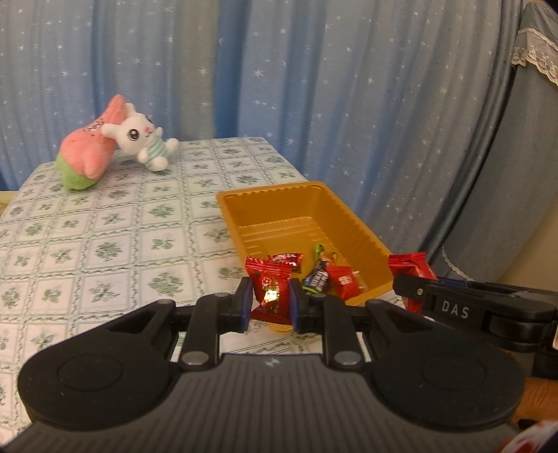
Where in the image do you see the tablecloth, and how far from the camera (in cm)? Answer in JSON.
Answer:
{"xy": [104, 243], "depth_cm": 38.6}

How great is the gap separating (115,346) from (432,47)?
115.5 cm

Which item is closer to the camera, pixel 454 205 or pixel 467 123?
pixel 467 123

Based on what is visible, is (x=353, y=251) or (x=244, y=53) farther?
(x=244, y=53)

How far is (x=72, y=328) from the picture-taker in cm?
25.4

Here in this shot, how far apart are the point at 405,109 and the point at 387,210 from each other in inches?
20.36

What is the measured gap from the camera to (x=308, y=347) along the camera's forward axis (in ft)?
0.974

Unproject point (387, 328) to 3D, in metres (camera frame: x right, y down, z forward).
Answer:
(0.037, 0.035, 0.072)

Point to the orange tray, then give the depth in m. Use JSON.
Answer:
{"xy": [279, 205], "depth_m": 0.479}

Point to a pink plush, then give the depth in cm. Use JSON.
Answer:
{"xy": [88, 156], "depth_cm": 44.1}

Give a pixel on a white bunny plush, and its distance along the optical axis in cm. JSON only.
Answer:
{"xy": [143, 139], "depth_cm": 53.0}

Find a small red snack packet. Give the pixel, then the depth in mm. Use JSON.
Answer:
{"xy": [269, 286], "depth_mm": 146}

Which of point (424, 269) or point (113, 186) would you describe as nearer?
point (424, 269)

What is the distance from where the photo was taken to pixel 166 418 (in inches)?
1.49

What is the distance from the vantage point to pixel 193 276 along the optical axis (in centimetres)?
36.6

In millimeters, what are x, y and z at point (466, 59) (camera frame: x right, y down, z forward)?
(800, -663, 686)

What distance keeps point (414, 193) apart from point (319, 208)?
872 millimetres

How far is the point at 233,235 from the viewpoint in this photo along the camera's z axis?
0.358 metres

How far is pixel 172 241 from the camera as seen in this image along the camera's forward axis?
0.415 metres

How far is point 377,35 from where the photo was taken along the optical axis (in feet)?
2.116

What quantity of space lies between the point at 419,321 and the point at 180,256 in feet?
1.231

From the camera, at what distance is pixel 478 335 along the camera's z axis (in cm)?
9.1
